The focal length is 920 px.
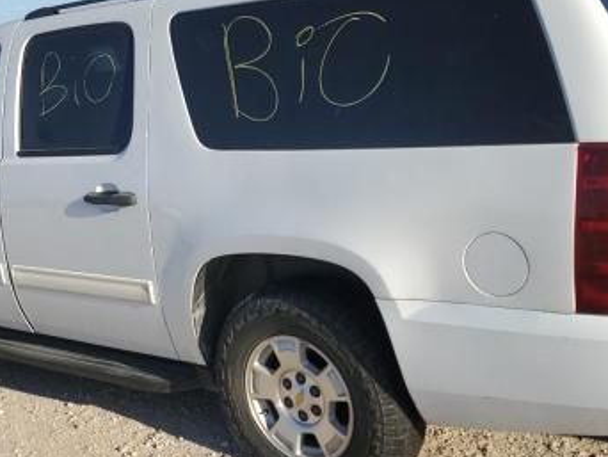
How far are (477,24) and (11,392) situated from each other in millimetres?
3221

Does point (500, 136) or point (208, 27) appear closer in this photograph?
point (500, 136)

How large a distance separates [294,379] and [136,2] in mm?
1690

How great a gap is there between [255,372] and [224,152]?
86cm

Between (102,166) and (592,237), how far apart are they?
2.02 metres

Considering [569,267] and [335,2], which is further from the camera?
[335,2]

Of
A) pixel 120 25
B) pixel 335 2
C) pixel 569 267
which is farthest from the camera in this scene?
pixel 120 25

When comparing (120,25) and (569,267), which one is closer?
(569,267)

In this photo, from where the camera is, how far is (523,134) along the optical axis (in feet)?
9.17

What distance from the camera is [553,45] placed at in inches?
109

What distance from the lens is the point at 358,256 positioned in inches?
122

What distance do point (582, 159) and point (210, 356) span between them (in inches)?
68.7

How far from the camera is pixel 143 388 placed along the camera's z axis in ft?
12.8

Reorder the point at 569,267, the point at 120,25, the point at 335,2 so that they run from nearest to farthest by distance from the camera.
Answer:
the point at 569,267 < the point at 335,2 < the point at 120,25

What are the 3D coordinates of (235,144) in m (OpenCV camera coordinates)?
(-0.26, -0.31, 3.43)

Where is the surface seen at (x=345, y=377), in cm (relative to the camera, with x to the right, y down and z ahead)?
(15, 53, 327)

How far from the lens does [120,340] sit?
4.02 m

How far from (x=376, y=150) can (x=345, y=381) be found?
832mm

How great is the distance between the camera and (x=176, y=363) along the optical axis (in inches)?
155

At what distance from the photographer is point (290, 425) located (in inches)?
140

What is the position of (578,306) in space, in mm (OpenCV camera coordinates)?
(810, 231, 2766)

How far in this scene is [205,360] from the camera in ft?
12.4

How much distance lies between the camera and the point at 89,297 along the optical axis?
13.1 ft
